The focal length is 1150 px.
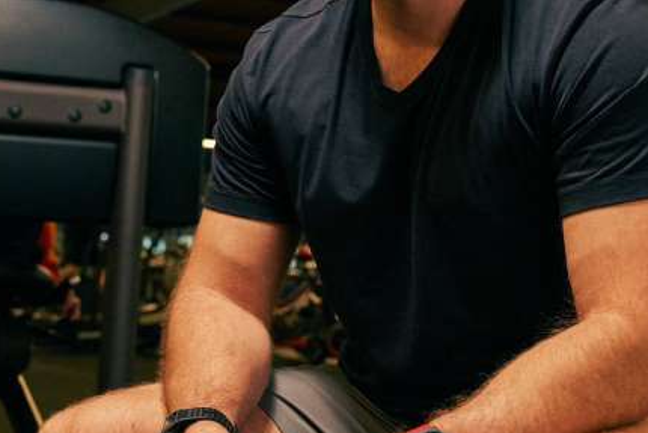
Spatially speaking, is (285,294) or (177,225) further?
(285,294)

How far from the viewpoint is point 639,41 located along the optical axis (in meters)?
1.06

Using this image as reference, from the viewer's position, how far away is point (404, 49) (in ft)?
3.98

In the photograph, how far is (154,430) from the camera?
3.60ft

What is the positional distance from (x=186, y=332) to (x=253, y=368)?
8 centimetres

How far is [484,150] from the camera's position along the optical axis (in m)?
1.11

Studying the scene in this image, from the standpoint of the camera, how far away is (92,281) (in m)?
9.50

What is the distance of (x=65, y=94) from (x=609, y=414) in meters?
1.30

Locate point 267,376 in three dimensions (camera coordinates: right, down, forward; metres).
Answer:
(-0.06, 0.17, 1.25)

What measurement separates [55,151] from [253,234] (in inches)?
32.8

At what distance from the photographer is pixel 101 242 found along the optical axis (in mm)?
8206

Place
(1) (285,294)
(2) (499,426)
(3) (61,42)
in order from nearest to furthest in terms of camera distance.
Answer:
(2) (499,426), (3) (61,42), (1) (285,294)

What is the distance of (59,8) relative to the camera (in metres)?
2.05

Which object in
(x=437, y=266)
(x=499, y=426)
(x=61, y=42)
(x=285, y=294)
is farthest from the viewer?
(x=285, y=294)

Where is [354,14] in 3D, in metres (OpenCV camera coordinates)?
(0.03, -0.23, 1.28)

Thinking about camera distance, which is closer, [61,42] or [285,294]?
[61,42]

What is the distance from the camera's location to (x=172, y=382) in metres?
1.16

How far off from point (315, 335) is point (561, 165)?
622cm

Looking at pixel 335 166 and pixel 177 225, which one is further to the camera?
pixel 177 225

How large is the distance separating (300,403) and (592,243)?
0.38 m

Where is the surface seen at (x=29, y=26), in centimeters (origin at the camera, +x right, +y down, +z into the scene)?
(-51, -33, 202)

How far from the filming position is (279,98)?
127 cm

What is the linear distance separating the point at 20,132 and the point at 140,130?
0.67 ft
